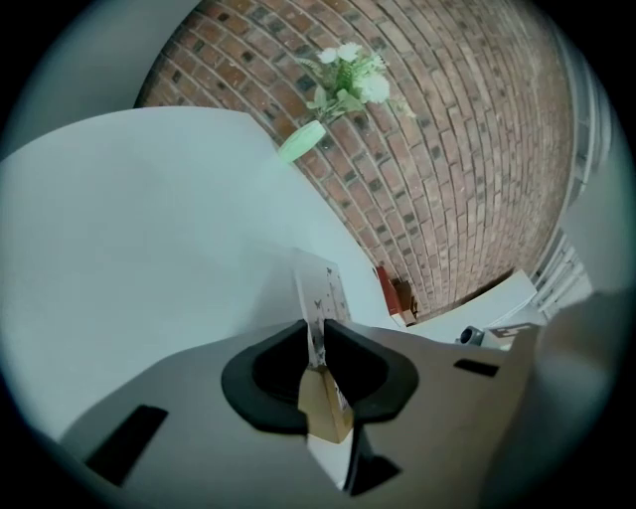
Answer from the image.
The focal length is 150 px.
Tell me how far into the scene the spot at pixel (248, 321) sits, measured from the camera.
10.6 cm
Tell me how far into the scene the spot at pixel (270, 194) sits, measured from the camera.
22.2 cm
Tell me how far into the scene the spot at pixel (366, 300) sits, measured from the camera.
36.5 cm
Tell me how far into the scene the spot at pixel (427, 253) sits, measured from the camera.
63.2 cm
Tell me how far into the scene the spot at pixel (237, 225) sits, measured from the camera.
14.0 cm
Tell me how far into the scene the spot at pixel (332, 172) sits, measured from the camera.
42.5 cm
